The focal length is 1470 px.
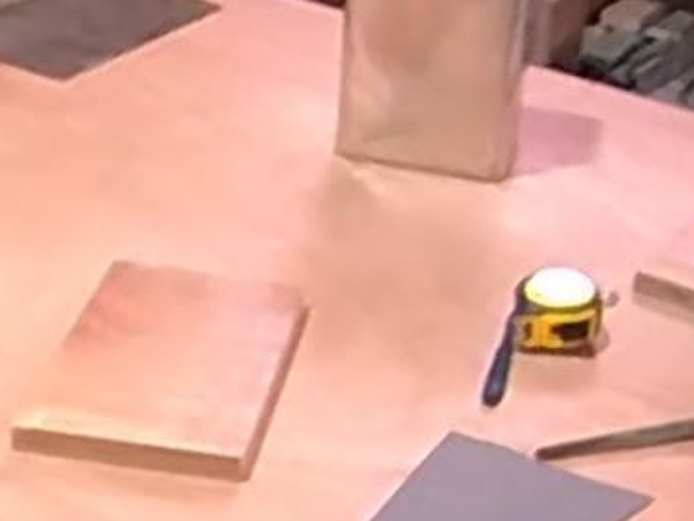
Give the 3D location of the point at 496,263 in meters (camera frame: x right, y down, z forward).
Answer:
(0.116, 0.002, 1.140)

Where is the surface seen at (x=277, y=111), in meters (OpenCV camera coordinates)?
(-0.063, -0.134, 1.341)

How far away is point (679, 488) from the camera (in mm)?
893

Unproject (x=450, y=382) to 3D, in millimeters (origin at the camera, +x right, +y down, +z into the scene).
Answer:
(70, 82, 995)

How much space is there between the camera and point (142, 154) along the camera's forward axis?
125.9cm

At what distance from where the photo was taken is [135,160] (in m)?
1.251

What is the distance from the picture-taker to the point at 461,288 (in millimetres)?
1102

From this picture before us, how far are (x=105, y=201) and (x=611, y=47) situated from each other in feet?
3.312

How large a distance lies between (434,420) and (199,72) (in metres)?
0.571

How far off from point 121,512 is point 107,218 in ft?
1.151

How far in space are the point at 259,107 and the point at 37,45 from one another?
0.268 m

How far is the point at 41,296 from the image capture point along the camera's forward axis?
1052 millimetres

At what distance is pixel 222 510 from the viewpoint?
878 mm

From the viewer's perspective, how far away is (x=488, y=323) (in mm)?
1050

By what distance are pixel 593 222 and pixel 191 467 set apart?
0.448 m

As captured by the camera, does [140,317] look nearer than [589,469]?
No

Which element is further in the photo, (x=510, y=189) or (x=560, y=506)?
(x=510, y=189)

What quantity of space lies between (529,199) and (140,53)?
43.3cm

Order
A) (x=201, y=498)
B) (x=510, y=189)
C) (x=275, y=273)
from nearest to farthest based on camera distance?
(x=201, y=498) → (x=275, y=273) → (x=510, y=189)

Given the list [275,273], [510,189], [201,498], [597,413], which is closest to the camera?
[201,498]

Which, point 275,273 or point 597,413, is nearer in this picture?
point 597,413

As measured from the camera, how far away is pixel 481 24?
1267 mm

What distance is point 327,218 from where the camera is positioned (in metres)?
1.174
